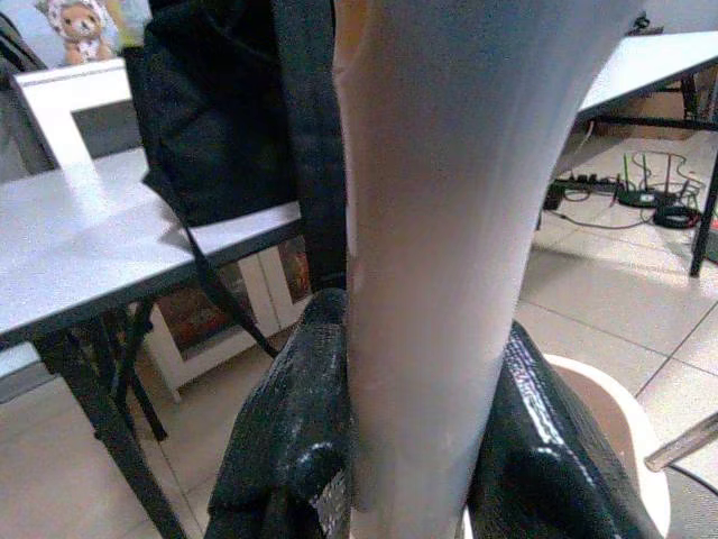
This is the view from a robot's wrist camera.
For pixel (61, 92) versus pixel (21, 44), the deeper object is pixel (21, 44).
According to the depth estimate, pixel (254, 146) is 17 inches from the camera.
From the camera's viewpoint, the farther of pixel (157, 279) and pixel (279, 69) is pixel (157, 279).
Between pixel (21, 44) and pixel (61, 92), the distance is 10 inches.
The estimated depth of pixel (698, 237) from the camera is 48 inches.
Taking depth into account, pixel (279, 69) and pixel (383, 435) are 13 inches apart.
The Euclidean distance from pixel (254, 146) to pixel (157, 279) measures 6 inches.
